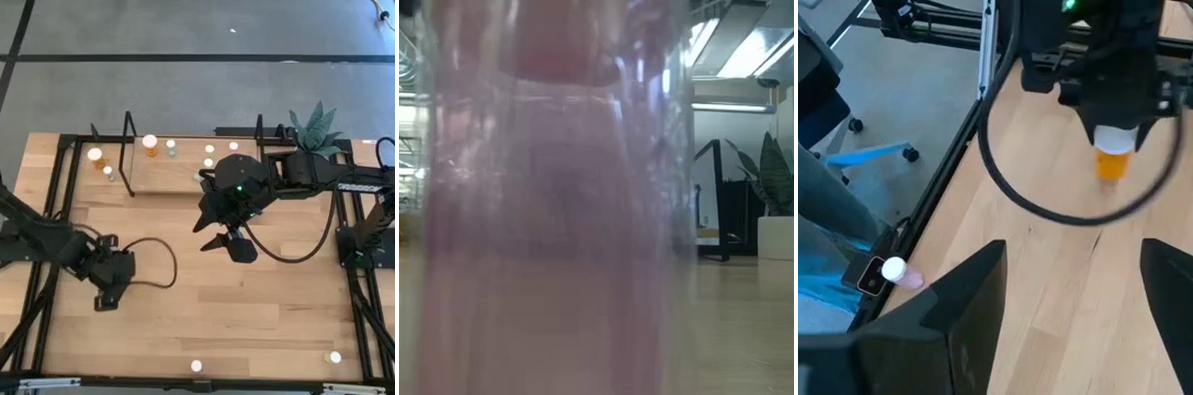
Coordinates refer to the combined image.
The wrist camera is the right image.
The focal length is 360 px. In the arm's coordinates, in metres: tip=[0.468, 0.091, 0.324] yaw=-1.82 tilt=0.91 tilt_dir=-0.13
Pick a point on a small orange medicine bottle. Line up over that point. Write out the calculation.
Small orange medicine bottle: at (1114, 162)
Where the gripper would land: (1103, 361)
Error right in the image ≈ 0.032 m
Error up in the image ≈ 0.222 m
Image right, in the arm's axes = (cos(yaw), sin(yaw)) = (cos(-1.82), sin(-1.82)) = (-0.247, -0.969)
Image up, in the arm's axes = (-sin(yaw), cos(yaw)) = (0.969, -0.247)
Move = error right × image right + error up × image up = 0.032 × (-0.247, -0.969) + 0.222 × (0.969, -0.247) = (0.207, -0.086) m
New position = tip + move = (0.468, 0.091) + (0.207, -0.086) = (0.675, 0.005) m
Length of the move = √(0.207² + (-0.086)²) = 0.224 m
Already lined up (within 0.02 m)? 0.224 ≥ 0.02, so no
